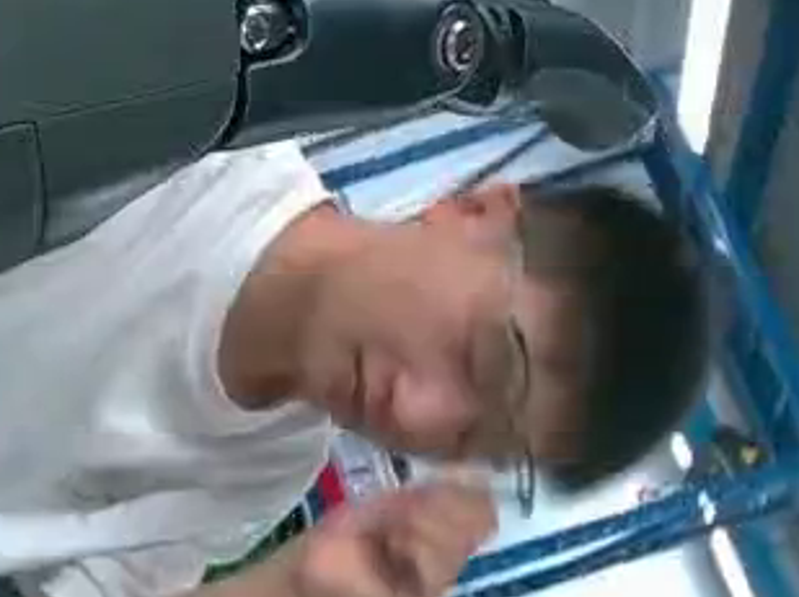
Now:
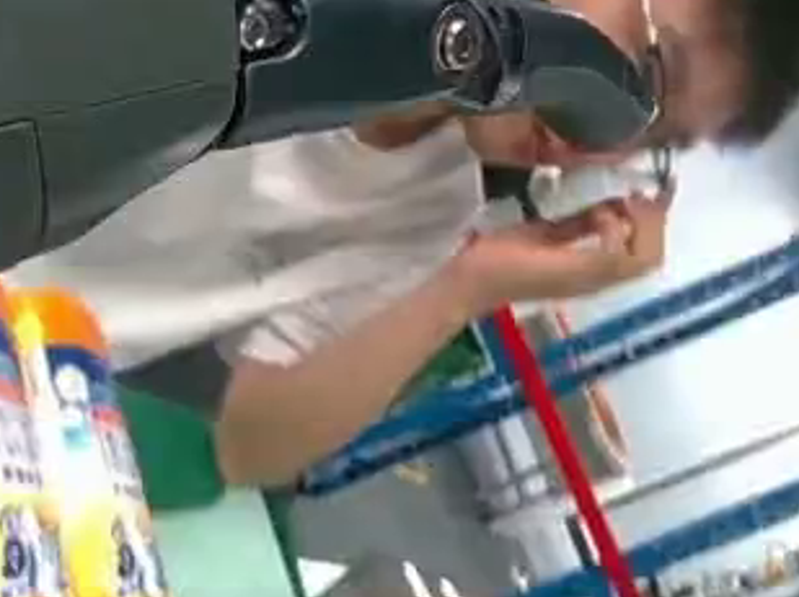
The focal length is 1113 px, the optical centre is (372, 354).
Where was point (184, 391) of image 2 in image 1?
out of view
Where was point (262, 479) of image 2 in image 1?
out of view
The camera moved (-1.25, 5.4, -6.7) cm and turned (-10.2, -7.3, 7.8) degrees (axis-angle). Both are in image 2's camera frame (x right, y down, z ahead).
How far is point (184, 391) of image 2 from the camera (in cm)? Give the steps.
Match in image 1: out of view, so can't triangulate
Depth by eye ≈ 91.6 cm
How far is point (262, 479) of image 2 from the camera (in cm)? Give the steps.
Match in image 1: out of view, so can't triangulate
Depth by eye ≈ 94.4 cm
